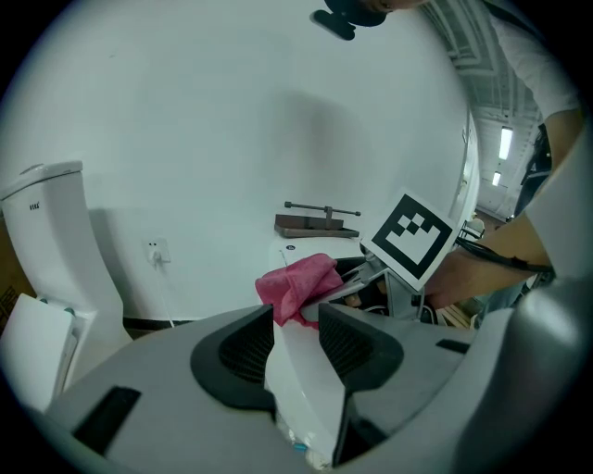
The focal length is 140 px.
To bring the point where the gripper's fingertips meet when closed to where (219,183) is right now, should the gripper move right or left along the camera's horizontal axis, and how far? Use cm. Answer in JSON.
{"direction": "left", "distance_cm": 21.8}

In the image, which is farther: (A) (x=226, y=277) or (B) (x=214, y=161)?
(A) (x=226, y=277)

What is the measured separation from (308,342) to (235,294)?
44.5cm

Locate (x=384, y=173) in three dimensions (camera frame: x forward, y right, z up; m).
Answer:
(0.544, 0.403, 0.291)

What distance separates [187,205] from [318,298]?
40.1cm

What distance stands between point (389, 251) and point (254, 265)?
18.28 inches

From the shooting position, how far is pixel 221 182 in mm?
342

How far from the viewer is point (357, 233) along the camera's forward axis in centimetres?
48.0

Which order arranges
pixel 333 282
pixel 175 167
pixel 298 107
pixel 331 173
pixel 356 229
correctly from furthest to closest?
pixel 356 229, pixel 331 173, pixel 298 107, pixel 175 167, pixel 333 282

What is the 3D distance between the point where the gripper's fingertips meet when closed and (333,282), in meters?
0.08

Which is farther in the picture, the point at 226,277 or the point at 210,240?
the point at 226,277

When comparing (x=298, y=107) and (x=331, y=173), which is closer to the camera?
(x=298, y=107)

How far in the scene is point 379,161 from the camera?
50.3cm

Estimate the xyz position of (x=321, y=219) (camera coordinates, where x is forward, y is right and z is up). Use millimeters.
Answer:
(506, 90, 64)

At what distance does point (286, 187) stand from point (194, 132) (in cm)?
30.0

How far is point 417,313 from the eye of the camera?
0.09m

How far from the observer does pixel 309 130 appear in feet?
1.19

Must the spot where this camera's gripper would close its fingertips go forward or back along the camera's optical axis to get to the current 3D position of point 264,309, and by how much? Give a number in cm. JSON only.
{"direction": "back", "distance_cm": 2.2}

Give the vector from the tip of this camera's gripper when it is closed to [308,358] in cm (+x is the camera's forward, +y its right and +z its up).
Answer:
(4.4, 0.8, -11.1)

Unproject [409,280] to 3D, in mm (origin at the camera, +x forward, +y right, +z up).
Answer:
(89, 87, -34)

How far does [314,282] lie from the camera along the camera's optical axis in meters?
0.17

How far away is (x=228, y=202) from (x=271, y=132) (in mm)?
229

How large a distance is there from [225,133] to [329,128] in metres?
0.31

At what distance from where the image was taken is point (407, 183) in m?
0.64

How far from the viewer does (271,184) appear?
0.40m

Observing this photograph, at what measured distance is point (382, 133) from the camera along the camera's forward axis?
0.45 metres

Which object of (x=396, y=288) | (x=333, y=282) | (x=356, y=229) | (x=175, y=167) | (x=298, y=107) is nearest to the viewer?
(x=396, y=288)
